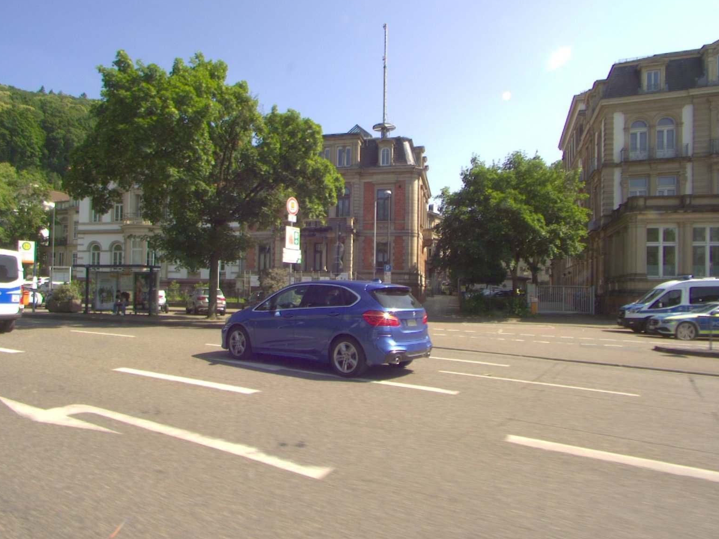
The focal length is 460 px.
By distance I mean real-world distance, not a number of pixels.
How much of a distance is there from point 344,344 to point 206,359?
2989 mm

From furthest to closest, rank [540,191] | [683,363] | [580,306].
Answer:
[580,306], [540,191], [683,363]

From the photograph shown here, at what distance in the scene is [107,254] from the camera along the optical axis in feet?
139

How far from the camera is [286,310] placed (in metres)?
8.28

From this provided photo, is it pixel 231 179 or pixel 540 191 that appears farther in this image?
pixel 540 191

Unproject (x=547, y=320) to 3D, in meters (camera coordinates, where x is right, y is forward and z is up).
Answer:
(11.24, 28.26, -2.98)

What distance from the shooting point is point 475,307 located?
100 ft

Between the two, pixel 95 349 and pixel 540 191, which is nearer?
pixel 95 349

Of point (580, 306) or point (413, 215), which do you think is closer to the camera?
point (580, 306)

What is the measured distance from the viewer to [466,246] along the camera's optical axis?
27.9m

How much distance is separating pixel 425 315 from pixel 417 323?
24cm

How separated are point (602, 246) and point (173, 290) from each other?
115ft

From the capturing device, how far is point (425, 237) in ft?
136

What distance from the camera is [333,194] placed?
18151mm

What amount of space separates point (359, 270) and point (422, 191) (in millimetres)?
8302

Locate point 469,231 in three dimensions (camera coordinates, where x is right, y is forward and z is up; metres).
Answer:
(6.66, 28.53, 2.26)

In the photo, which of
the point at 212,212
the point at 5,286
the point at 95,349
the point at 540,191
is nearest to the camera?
the point at 95,349

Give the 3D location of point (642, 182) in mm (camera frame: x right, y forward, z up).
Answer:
(22682, 38431, 6746)

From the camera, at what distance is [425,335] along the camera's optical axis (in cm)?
750

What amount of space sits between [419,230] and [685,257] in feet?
56.2

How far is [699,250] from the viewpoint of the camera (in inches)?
1299

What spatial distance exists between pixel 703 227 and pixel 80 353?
32.0 meters

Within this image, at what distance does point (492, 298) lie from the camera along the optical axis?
34.9m
